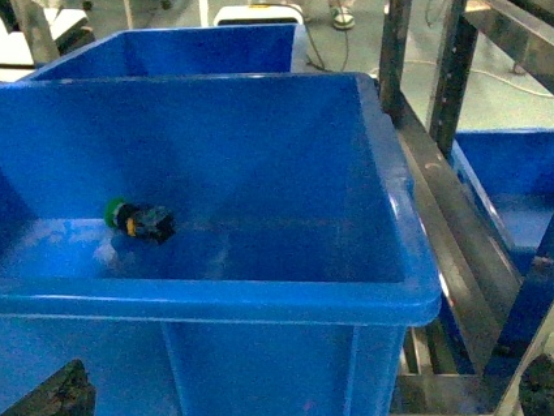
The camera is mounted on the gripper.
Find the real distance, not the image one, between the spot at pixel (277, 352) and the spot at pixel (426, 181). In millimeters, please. 549
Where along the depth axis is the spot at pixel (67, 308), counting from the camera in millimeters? 250
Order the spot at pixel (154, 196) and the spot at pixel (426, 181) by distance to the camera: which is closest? spot at pixel (154, 196)
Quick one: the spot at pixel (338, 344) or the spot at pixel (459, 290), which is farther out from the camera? spot at pixel (459, 290)
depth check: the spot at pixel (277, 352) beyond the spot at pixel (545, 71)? No.
